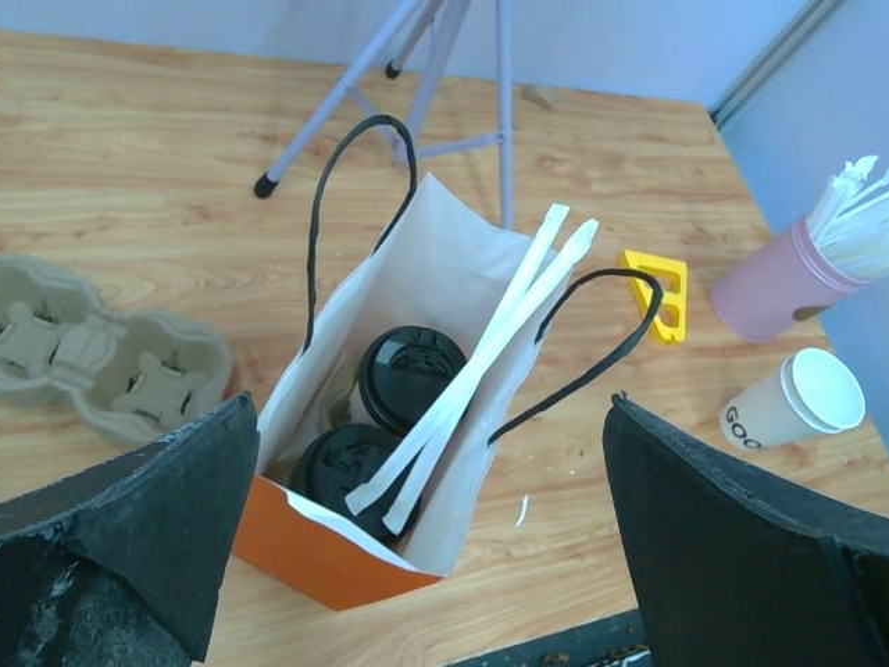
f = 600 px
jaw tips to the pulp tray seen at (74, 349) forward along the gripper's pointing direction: 19 centimeters
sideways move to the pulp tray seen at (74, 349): left by 27 centimeters
